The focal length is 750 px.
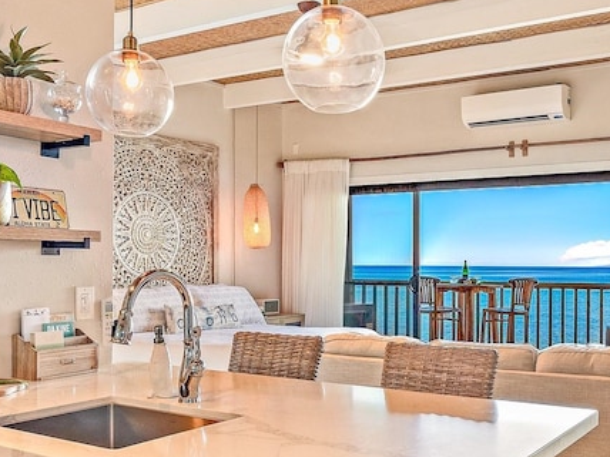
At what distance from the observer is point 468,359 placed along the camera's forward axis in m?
2.34

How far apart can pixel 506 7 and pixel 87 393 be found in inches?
138

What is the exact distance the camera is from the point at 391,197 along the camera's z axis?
7716mm

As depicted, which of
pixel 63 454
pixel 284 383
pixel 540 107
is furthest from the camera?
pixel 540 107

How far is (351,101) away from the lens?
2387mm

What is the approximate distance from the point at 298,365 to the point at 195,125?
4640 mm

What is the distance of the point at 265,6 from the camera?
4.28 m

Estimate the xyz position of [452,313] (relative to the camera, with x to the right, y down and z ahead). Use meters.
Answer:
(1.41, 0.82, 7.19)

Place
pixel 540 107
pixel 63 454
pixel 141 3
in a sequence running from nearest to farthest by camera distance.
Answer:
pixel 63 454
pixel 141 3
pixel 540 107

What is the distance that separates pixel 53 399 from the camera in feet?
6.79

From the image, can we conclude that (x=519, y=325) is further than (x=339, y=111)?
Yes

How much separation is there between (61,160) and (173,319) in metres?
3.33

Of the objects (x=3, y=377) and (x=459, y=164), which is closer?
(x=3, y=377)

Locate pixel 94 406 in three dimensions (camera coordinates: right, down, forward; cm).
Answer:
(-59, 50, 208)

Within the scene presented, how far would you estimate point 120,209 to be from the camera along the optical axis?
6.10 meters

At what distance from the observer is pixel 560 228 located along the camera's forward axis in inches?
299

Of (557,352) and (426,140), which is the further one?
(426,140)

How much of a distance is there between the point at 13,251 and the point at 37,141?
0.38 m

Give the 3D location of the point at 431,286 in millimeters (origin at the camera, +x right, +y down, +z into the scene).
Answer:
(1121, 521, 6704)

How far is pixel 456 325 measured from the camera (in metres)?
7.11

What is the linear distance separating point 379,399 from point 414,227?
5.45 m

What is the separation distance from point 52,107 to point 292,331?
12.9ft

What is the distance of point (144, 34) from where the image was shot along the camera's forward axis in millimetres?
4883
